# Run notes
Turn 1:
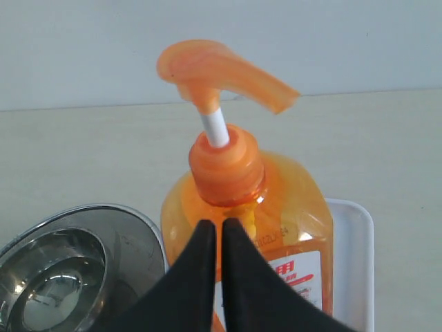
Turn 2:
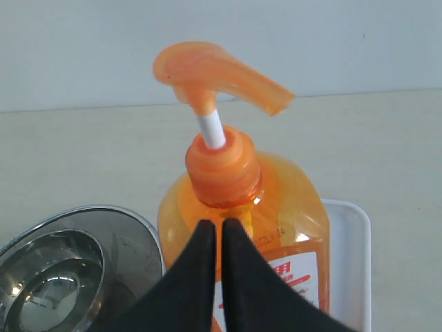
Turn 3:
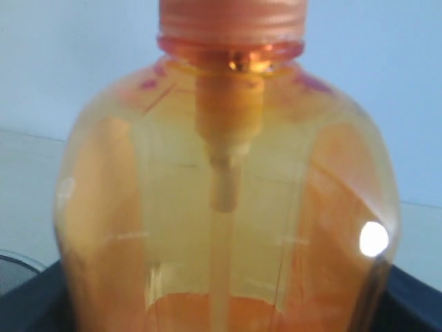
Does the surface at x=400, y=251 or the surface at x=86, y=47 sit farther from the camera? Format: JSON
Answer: {"result": "surface at x=86, y=47"}
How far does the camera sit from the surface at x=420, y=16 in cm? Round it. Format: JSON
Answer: {"result_cm": 42}
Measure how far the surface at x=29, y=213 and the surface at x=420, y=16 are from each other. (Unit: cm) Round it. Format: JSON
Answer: {"result_cm": 55}
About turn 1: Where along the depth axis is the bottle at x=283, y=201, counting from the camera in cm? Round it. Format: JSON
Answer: {"result_cm": 17}
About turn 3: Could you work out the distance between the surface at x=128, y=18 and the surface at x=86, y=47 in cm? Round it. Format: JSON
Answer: {"result_cm": 9}
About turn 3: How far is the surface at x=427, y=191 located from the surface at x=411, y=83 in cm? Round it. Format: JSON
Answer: {"result_cm": 18}
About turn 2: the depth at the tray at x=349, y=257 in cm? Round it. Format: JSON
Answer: {"result_cm": 37}
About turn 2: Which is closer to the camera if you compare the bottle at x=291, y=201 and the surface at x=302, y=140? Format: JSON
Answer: {"result": "bottle at x=291, y=201"}
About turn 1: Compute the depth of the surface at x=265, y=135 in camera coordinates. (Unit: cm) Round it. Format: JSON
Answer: {"result_cm": 57}
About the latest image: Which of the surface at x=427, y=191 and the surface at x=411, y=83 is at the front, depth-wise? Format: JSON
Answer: {"result": "surface at x=411, y=83"}
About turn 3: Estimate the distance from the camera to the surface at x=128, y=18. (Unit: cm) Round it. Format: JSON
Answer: {"result_cm": 51}
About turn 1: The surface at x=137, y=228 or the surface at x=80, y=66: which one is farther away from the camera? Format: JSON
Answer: {"result": "surface at x=80, y=66"}
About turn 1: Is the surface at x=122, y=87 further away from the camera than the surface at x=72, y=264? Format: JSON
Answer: {"result": true}
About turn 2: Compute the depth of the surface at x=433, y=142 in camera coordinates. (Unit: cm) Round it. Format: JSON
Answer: {"result_cm": 47}
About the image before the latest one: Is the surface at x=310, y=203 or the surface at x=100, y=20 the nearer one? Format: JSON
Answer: {"result": "surface at x=310, y=203"}
